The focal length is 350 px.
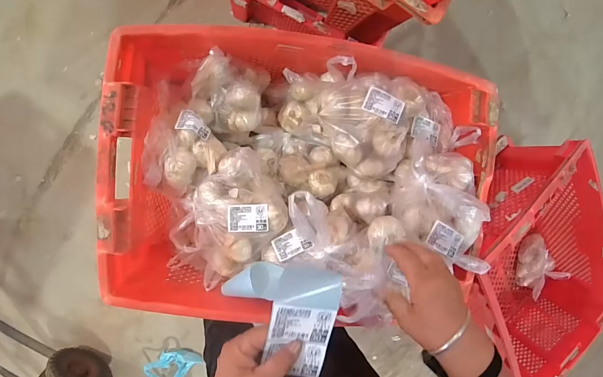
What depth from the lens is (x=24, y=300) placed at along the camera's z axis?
932mm

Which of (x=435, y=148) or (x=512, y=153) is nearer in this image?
(x=435, y=148)

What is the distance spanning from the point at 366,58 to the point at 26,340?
1.491m

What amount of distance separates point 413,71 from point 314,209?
0.274 metres

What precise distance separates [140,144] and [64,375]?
92.1 centimetres

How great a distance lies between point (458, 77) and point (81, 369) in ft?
4.378

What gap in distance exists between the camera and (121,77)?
430mm

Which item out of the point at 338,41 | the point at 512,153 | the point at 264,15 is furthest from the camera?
the point at 264,15

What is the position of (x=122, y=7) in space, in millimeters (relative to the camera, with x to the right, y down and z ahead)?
(-555, -602, 904)

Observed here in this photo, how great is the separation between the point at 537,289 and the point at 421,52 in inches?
33.20

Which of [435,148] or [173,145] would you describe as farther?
[435,148]

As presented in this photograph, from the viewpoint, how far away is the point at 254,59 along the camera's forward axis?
0.556 m

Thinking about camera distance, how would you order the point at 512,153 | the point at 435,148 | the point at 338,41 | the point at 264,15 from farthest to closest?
1. the point at 264,15
2. the point at 512,153
3. the point at 435,148
4. the point at 338,41

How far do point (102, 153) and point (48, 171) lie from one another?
28.94 inches

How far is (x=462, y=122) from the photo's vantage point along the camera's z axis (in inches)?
21.95

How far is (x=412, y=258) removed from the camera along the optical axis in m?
0.361

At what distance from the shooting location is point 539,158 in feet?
2.375

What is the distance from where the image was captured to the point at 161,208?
1.950 feet

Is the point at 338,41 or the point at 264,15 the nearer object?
the point at 338,41

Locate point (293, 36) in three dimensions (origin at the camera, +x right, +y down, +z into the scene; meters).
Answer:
(-0.006, -0.211, 0.449)

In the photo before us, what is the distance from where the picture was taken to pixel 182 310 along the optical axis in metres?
0.476

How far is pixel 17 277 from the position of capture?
0.909 meters

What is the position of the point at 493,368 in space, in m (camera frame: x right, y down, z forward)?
(0.219, 0.190, 0.301)
